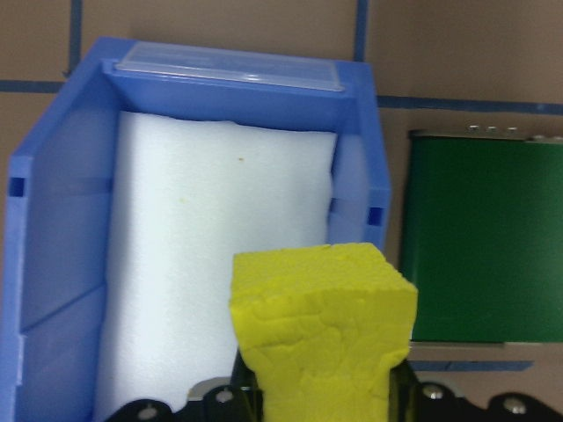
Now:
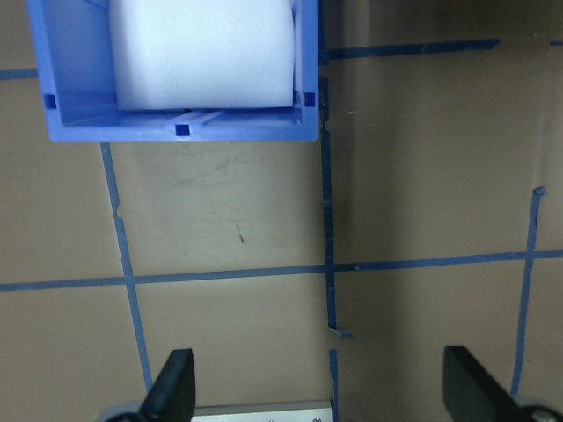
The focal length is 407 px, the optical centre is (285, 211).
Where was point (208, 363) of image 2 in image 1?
out of view
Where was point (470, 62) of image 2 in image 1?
[503, 384]
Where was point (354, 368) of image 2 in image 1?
out of view
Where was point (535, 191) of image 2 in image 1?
out of view
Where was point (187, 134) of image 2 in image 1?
out of view
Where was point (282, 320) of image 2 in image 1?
out of view
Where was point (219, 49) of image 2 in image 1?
[225, 371]
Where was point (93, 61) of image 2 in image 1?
[73, 403]
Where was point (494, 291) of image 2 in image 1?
out of view
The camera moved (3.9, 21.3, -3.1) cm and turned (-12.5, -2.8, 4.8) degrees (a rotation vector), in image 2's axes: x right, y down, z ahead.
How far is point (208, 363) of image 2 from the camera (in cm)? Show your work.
Same point in image 1: out of view, so can't triangulate
Depth by eye: about 52.7 cm
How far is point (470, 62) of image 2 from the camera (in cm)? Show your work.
Same point in image 1: (503, 384)
Lens distortion: small
Without the rotation = (503, 384) rotated by (12.5, 2.8, -4.8) degrees = (525, 271)
Shift in y = 271 - 62 = 209 px
Pixels from centre = 271 - 211 = 60 px
Depth = (focal length * move down - pixels from centre * move ahead) / shift = (407 * 21.3 - 60 * (-3.1)) / 209 = (8669.1 - (-186)) / 209 = 8855.1 / 209 = 42.4 cm
